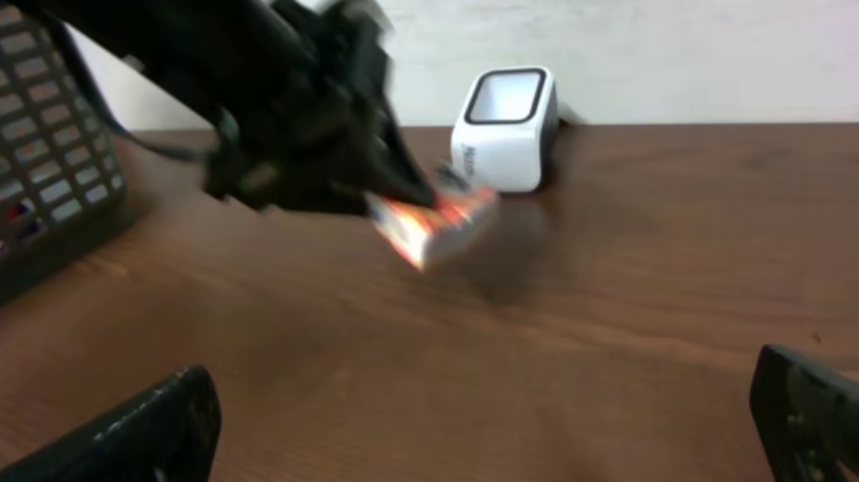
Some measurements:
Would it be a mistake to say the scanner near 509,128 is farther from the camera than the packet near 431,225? No
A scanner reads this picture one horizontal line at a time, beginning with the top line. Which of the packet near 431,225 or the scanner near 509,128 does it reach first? The scanner
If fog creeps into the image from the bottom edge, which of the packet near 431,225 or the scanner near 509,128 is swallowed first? The packet
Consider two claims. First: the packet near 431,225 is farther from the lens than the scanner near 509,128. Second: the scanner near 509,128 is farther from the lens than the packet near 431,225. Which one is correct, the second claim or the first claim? The second claim
